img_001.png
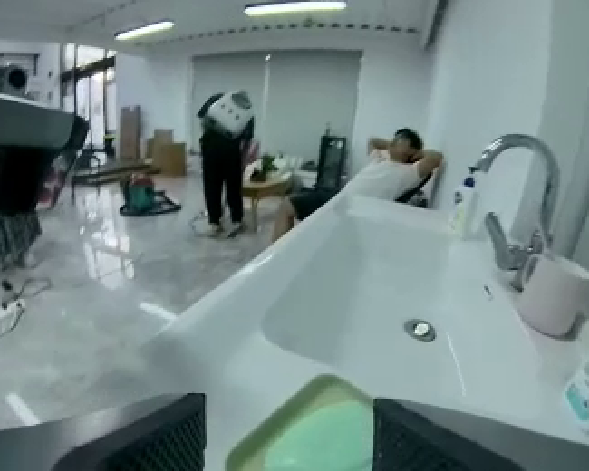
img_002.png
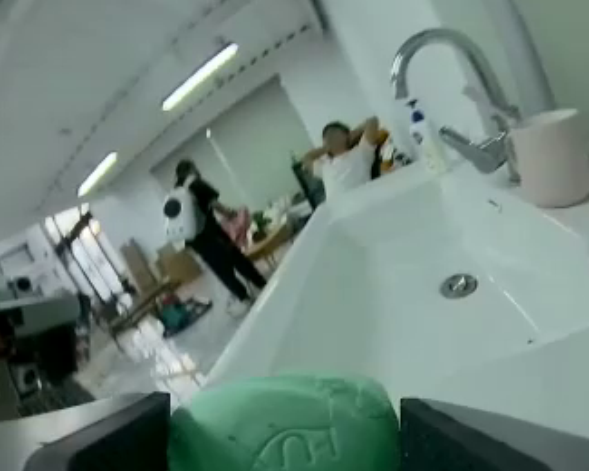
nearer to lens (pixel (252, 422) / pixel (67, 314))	pixel (252, 422)
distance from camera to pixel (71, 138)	3.01m
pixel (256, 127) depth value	4.61m
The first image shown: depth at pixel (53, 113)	0.13m
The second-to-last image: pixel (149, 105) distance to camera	5.38m
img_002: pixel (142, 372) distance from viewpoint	2.44m
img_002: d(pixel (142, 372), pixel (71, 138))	3.19m
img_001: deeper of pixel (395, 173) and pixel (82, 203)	pixel (82, 203)
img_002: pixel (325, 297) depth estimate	0.45m
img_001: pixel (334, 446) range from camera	0.14m
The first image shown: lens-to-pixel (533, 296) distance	0.32m
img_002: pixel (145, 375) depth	2.33m
